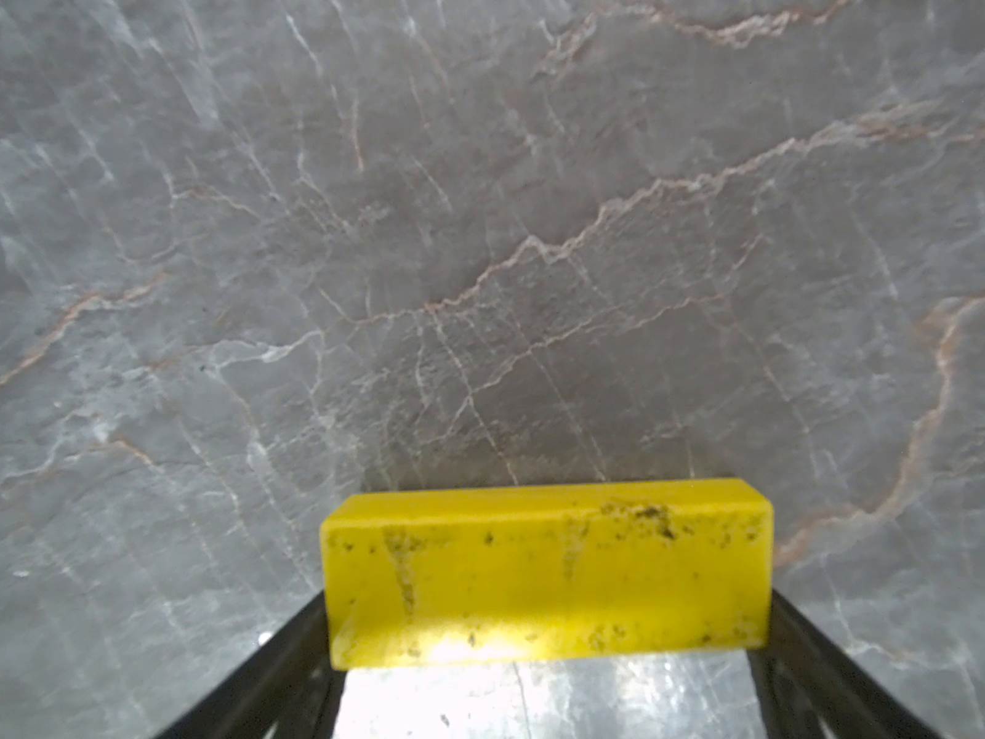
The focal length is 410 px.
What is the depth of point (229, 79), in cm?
8.6
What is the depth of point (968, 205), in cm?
9.1
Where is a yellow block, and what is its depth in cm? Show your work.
Pixel: (558, 571)
Endpoints: (325, 582), (771, 561)
Size in the image = √((771 - 325)² + (582 - 561)²) = 446 px
Actual size ≈ 7.9 cm
Depth = focal length × actual size / size in the image = 410 × 7.9 / 446 = 7.3 cm
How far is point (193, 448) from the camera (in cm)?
9.4
